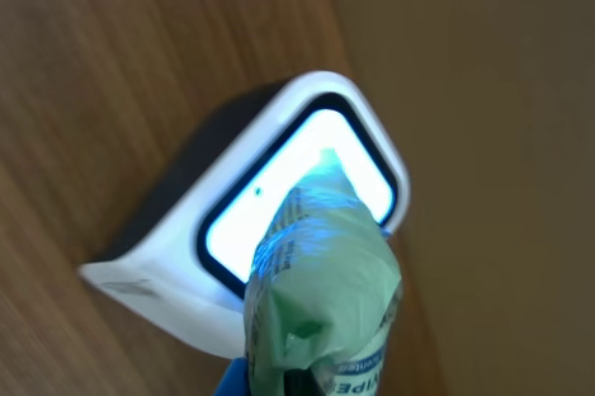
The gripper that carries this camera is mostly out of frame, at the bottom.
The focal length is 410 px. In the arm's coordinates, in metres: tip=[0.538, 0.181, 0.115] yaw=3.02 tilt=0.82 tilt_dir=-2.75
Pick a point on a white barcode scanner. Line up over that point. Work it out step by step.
White barcode scanner: pixel (170, 270)
Where the gripper would land: (83, 289)
Gap right in the image ≈ 0.011 m
Gap up in the image ≈ 0.015 m
Image right, in the arm's axes = (cos(yaw), sin(yaw)) = (cos(3.02), sin(3.02)) = (-0.993, 0.121)
Image up, in the arm's axes = (-sin(yaw), cos(yaw)) = (-0.121, -0.993)
Move = gap right * image right + gap up * image up = 0.011 * (-0.993, 0.121) + 0.015 * (-0.121, -0.993) = (-0.013, -0.014) m
Goal = tip + move = (0.538, 0.181) + (-0.013, -0.014) = (0.525, 0.167) m
Distance to move = sqrt((-0.013)^2 + (-0.014)^2) = 0.019 m
Lined up to begin with (within 0.02 m)? 0.019 < 0.02, so yes
